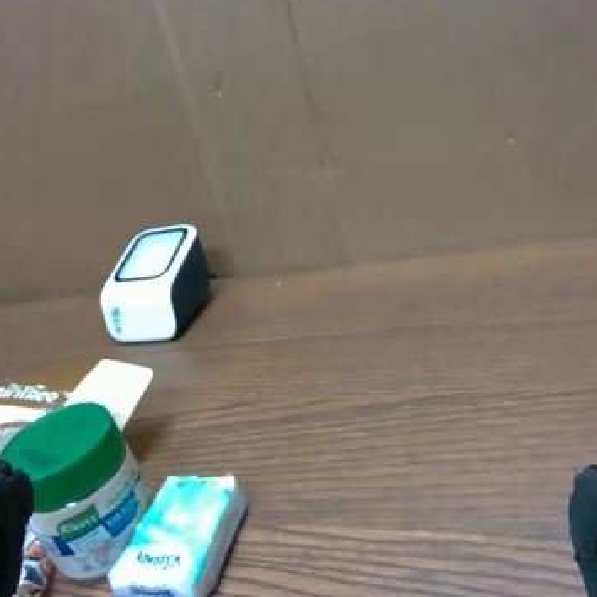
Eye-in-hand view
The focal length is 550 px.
<question>To close the gap between the green lid and the teal wipes pack by moving only the teal wipes pack, which way should the arm slide it in the image, left or right?</question>
<answer>Left</answer>
<question>Which way do you tap the teal wipes pack, right or left in this view, to open the gap between it and the green lid?</question>
<answer>Right</answer>
